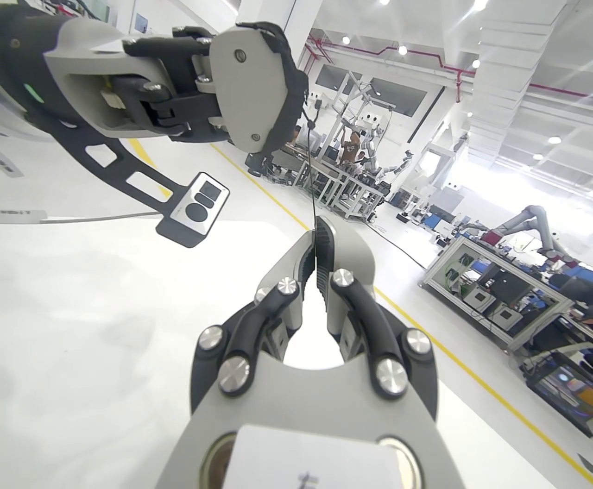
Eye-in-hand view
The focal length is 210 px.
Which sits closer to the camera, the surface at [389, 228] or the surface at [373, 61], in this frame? The surface at [389, 228]
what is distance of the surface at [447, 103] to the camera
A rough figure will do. 5.8 m
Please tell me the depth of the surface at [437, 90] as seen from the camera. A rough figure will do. 5.9 m
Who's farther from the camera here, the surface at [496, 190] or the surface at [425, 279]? The surface at [496, 190]
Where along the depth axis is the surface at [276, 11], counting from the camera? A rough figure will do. 4.0 m
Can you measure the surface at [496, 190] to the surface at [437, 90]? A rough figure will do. 3.2 m
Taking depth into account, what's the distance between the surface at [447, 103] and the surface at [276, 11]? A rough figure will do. 4.9 m
